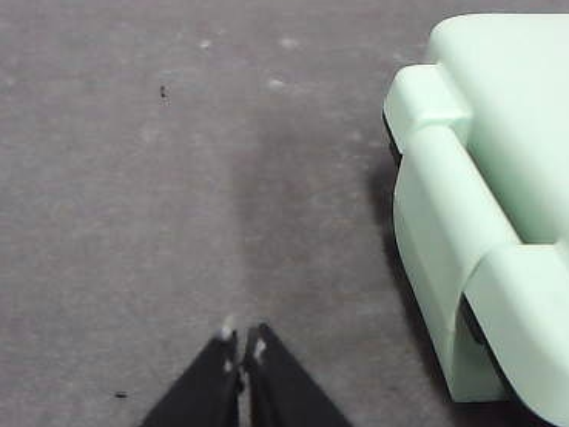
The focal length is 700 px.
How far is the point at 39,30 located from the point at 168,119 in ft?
0.59

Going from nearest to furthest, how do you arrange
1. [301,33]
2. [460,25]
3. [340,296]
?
[340,296]
[460,25]
[301,33]

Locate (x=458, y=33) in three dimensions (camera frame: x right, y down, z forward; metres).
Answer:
(0.078, -0.081, 0.316)

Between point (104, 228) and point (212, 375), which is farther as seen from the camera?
point (104, 228)

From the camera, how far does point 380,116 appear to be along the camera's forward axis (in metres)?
0.43

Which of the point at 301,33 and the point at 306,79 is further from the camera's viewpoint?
the point at 301,33

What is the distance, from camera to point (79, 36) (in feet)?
1.69

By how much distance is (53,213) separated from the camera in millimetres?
336

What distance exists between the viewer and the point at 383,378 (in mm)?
264

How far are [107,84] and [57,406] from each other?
260 mm

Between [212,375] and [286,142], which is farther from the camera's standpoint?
[286,142]

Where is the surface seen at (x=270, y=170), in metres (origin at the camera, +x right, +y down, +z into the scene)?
(-0.007, -0.023, 0.376)

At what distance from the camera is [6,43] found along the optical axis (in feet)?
1.63

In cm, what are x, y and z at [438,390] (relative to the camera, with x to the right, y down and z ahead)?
(5.5, 6.4, 26.0)

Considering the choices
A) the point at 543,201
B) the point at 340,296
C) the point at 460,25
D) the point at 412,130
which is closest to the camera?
the point at 543,201

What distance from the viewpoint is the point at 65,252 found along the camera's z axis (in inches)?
12.30

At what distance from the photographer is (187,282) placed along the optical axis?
30.1cm

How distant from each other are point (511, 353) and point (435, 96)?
4.97 inches

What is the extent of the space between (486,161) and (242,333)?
0.11m

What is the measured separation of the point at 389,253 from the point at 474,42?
0.10m

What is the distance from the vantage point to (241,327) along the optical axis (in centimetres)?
28.1

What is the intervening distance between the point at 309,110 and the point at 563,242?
247 millimetres

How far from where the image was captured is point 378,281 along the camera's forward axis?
12.11 inches
